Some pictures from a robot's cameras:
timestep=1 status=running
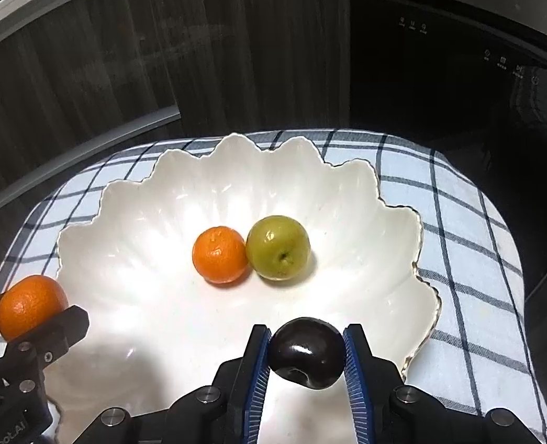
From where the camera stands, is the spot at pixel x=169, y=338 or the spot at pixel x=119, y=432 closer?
spot at pixel x=119, y=432

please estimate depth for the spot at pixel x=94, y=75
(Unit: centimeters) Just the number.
52.5

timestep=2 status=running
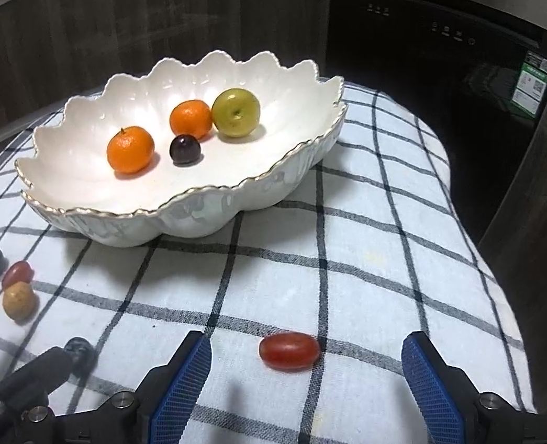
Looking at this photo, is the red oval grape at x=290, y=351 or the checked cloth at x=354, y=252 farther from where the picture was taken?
checked cloth

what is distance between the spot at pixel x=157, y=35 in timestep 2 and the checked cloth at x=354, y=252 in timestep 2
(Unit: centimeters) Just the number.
71.1

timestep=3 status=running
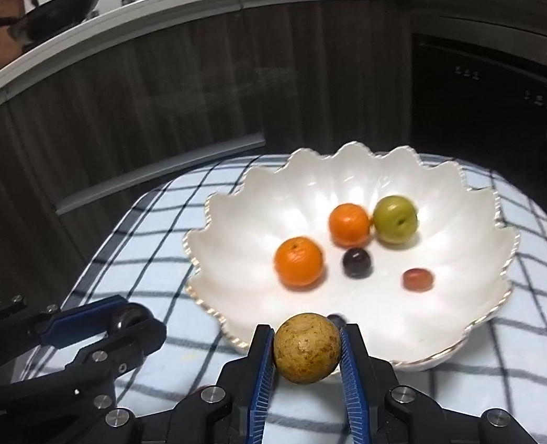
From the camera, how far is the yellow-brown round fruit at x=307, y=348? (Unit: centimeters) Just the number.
10.1

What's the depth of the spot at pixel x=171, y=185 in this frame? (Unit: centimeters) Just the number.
50.6

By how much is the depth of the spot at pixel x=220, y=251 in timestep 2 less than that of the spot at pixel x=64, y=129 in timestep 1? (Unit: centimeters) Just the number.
35.5

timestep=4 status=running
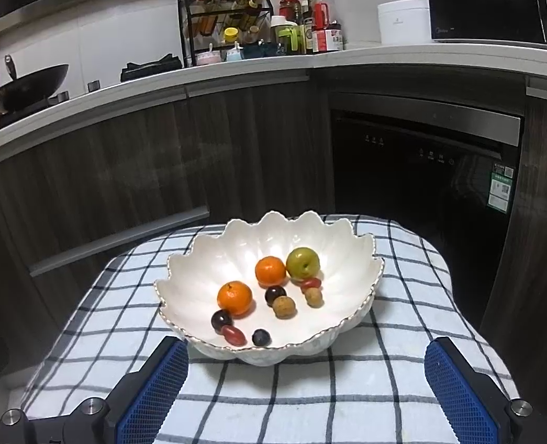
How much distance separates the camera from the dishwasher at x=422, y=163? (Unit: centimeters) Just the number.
63.5

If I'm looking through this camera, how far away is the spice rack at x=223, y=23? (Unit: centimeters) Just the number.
109.6

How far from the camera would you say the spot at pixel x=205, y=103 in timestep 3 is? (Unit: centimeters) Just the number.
69.6

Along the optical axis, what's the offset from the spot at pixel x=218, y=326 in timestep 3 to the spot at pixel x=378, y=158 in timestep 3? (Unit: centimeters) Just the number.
7.9

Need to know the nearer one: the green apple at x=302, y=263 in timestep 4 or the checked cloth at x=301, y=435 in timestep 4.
checked cloth

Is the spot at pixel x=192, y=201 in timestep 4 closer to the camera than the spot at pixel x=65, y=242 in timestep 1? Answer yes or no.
No

